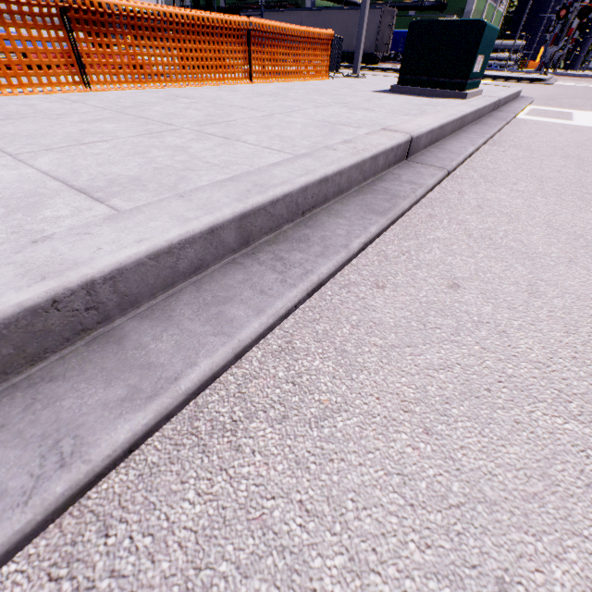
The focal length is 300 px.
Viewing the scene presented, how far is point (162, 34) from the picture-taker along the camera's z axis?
15.2 ft

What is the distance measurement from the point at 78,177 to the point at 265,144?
125 centimetres

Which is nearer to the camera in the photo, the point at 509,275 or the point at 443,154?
the point at 509,275

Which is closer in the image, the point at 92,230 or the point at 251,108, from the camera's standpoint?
the point at 92,230

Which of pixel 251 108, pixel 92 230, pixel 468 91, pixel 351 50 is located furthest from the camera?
pixel 351 50

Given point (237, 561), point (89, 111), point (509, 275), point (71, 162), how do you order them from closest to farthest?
point (237, 561) < point (509, 275) < point (71, 162) < point (89, 111)

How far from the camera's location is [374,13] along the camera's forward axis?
22.5 m

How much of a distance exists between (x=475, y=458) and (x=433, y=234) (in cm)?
133

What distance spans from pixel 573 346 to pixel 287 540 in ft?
4.00

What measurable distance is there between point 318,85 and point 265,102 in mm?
3377

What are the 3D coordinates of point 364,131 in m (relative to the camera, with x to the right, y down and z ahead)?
(0.65, -1.54, 2.78)

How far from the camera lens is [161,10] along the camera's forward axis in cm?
445

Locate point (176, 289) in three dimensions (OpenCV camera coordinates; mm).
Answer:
(-471, -27, 1165)

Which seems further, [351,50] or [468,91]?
[351,50]

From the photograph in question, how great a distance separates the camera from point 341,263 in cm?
141

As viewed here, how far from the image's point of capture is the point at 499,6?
169ft

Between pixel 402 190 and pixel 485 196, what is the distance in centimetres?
73

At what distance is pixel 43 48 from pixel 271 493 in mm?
5560

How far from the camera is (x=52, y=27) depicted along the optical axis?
12.0 feet

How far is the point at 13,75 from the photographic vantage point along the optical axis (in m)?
3.56

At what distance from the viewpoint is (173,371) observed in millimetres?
875

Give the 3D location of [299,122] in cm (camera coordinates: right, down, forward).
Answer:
(3, -176, 301)

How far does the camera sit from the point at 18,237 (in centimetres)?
105
